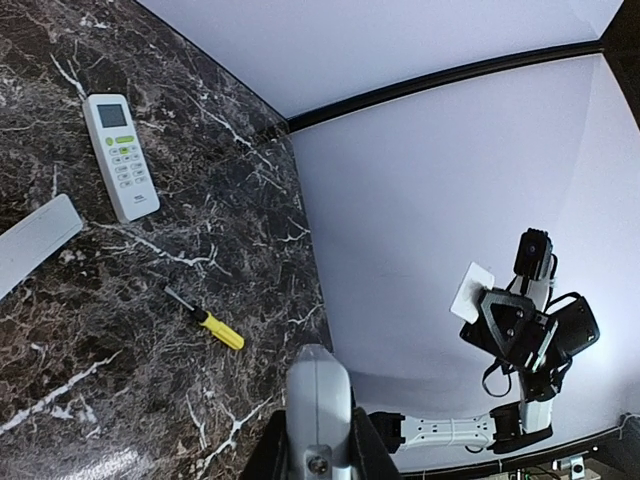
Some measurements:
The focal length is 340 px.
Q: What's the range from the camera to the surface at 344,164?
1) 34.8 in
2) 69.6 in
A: 1) 34.8 in
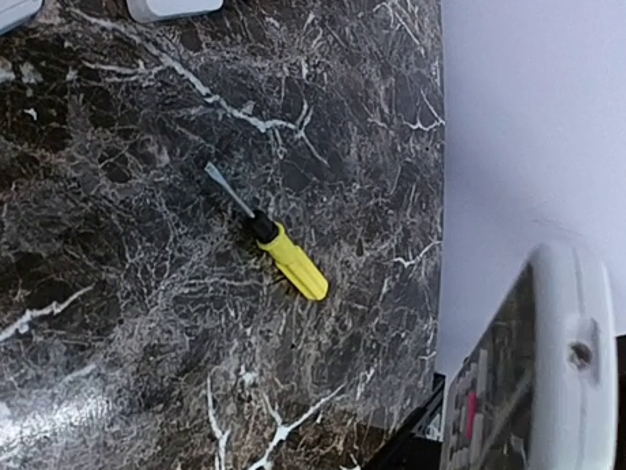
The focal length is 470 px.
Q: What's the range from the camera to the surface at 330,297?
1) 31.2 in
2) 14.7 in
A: 2) 14.7 in
